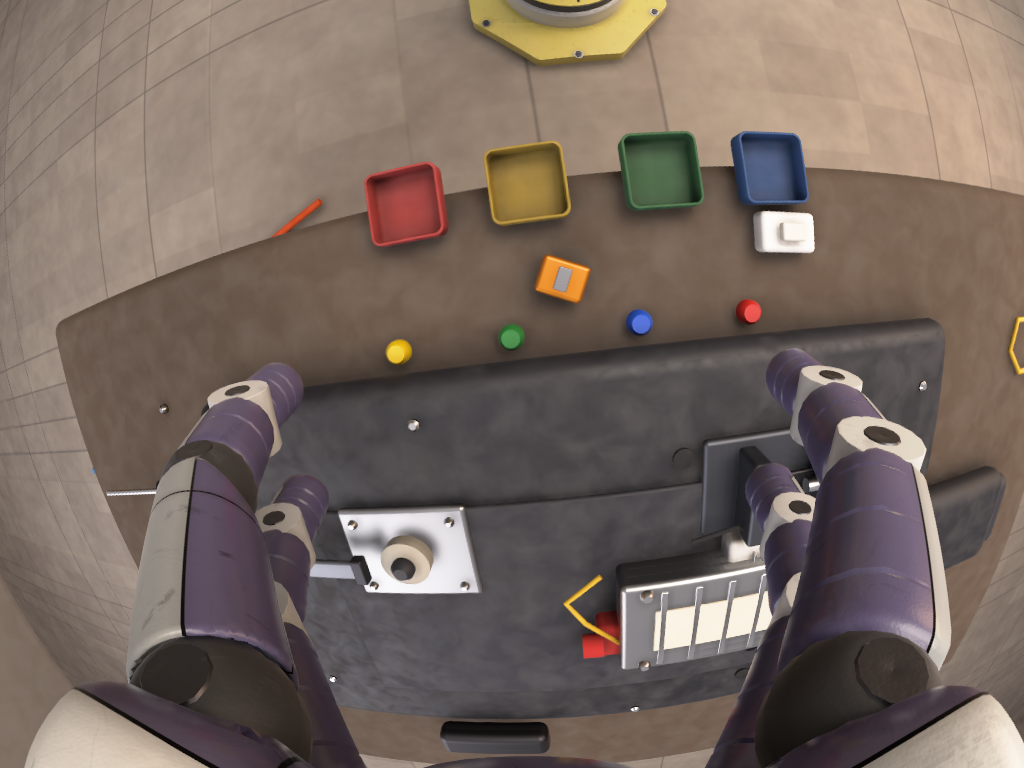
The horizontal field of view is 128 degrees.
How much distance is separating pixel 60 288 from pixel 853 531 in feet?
8.528

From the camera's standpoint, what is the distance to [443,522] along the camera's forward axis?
19.38 inches

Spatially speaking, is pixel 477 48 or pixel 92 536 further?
pixel 92 536

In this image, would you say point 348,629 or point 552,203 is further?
point 348,629

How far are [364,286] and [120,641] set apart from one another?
3722 millimetres

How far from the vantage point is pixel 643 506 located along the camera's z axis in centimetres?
47.3

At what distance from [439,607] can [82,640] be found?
4.493 meters

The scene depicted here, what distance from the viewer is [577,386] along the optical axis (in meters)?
0.451

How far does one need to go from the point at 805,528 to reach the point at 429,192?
458 millimetres

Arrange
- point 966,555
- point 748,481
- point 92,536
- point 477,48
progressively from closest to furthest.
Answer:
point 748,481
point 966,555
point 477,48
point 92,536

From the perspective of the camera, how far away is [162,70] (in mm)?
1102

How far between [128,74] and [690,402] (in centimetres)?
227.9

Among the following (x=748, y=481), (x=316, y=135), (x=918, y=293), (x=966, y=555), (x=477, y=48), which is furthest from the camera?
(x=316, y=135)

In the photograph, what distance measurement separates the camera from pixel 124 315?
53.8 centimetres

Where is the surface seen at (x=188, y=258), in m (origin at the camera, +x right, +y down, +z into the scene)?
(-1.142, -0.443, 1.301)

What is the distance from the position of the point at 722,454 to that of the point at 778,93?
124.2 centimetres

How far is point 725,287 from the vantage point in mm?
467

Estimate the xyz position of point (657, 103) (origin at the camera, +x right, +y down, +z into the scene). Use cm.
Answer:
(40.6, -78.3, 107.4)

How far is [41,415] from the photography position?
1603 mm

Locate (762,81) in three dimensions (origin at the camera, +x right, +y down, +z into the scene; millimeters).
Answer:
(743, -897, 1013)

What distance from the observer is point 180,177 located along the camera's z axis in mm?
1221

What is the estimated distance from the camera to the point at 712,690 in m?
0.567

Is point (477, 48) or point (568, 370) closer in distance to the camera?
point (568, 370)
